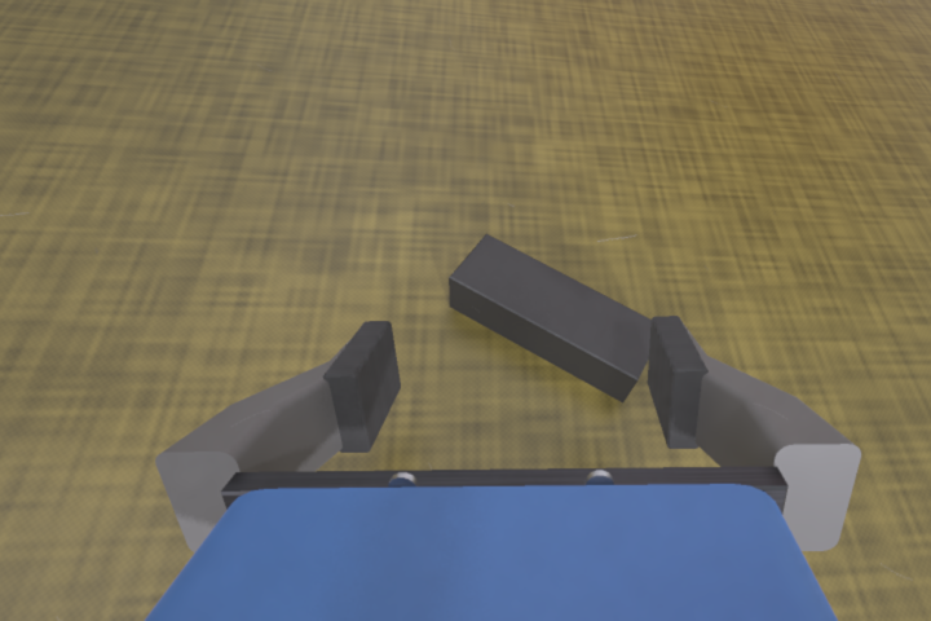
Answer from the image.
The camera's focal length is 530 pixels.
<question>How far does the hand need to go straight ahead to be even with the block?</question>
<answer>About 38 mm.</answer>
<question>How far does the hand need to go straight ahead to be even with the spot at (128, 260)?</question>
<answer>About 55 mm.</answer>
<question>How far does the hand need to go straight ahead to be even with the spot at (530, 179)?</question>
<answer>About 124 mm.</answer>
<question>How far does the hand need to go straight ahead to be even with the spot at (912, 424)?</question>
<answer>About 41 mm.</answer>
